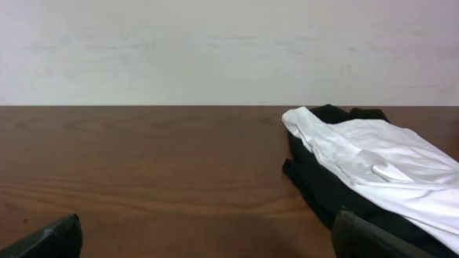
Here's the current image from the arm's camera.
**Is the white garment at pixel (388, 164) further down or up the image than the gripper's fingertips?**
up

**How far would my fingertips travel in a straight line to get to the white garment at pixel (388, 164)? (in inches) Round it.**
14 inches

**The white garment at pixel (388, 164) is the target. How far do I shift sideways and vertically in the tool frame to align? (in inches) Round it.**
10 inches right, 4 inches down

